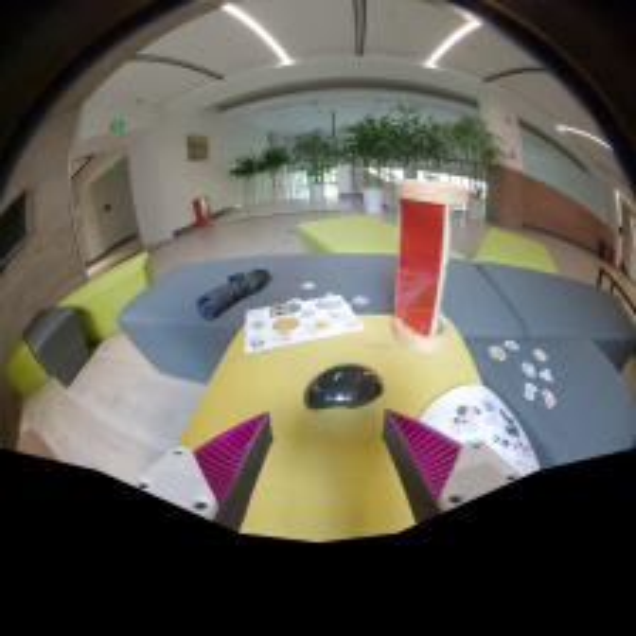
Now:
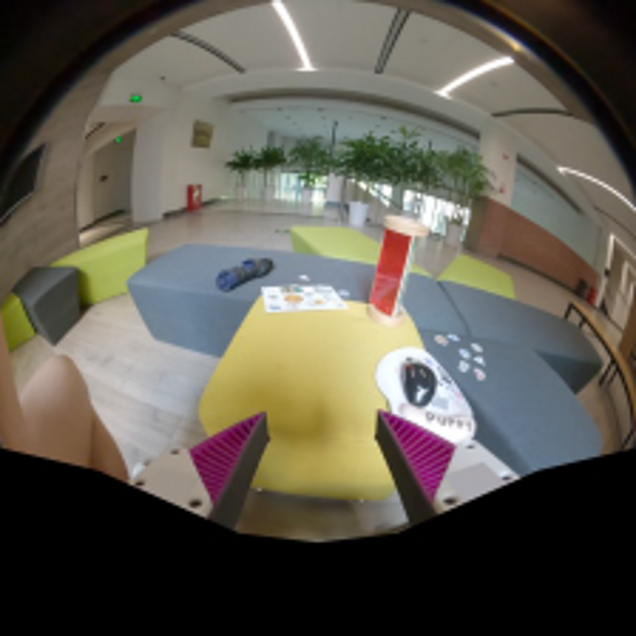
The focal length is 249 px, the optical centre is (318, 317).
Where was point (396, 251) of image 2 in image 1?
[422, 231]
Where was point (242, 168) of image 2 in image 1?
[247, 174]
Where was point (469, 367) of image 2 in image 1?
[537, 390]
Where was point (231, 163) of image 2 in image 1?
[234, 170]
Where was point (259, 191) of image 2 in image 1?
[270, 194]
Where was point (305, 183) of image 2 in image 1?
[314, 178]
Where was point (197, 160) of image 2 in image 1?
[198, 173]
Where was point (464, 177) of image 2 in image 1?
[473, 146]
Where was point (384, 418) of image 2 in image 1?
on the gripper
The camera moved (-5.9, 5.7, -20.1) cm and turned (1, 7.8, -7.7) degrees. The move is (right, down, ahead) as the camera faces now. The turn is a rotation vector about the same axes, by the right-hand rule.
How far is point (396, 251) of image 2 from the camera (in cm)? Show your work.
Match in image 1: (422, 231)
Lens distortion: too large to triangulate
Depth by eye ≈ 51.9 cm
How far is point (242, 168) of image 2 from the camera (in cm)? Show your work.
Match in image 1: (247, 174)
Lens distortion: too large to triangulate
Depth by eye ≈ 535.6 cm
